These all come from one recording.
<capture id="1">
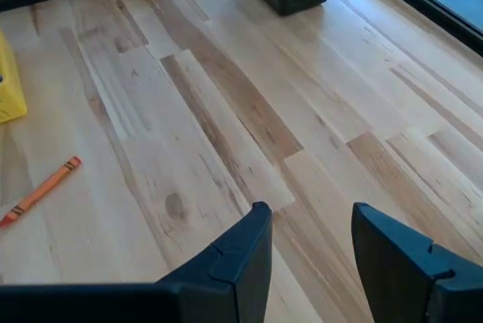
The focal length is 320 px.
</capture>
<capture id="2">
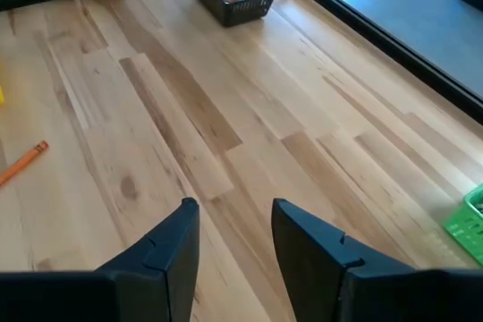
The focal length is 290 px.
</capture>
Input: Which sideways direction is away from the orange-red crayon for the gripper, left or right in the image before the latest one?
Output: right
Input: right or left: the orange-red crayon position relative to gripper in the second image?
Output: left
